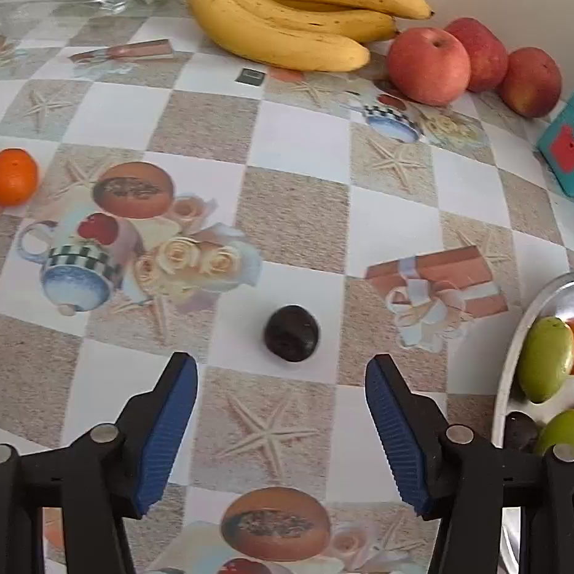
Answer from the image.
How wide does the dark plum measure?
2.7 cm
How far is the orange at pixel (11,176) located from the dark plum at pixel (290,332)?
18.6 cm
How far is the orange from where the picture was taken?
18.1 cm
